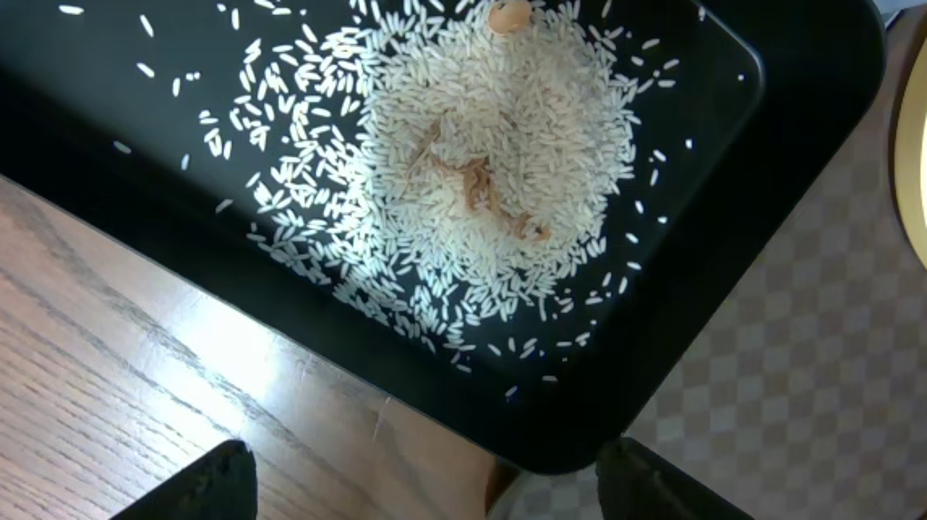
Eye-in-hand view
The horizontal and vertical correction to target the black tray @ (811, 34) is 5 in right and 3 in up.
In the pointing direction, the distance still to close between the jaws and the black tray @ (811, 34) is 5 in.
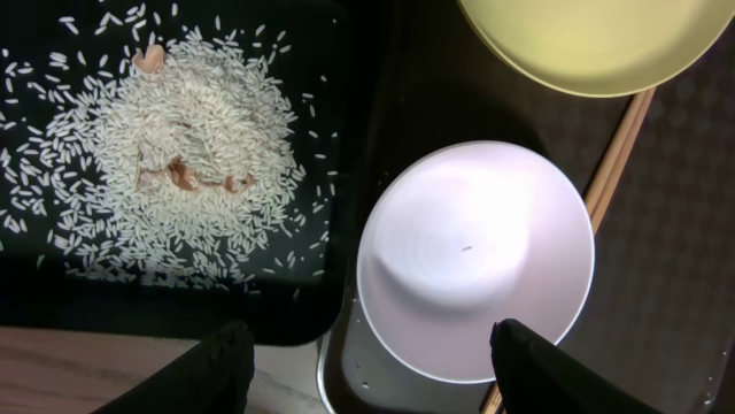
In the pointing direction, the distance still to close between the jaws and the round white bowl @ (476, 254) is 5 in.
